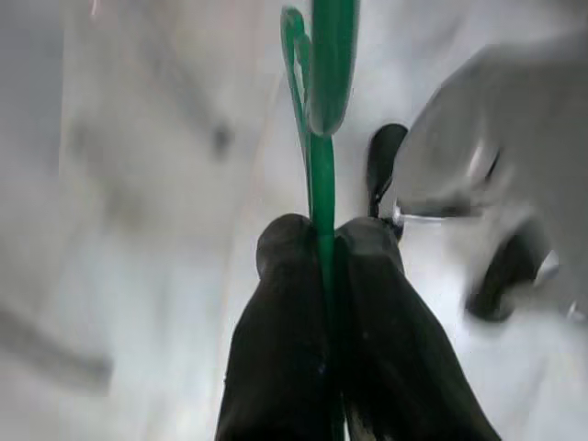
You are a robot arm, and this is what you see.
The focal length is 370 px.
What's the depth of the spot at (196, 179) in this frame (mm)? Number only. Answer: 548
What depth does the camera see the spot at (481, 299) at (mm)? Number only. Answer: 571
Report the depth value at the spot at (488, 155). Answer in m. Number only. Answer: 0.200
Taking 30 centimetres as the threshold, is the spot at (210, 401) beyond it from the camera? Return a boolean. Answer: True
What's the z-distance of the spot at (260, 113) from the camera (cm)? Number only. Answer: 53.0
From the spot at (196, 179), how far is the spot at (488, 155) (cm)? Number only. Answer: 43.0
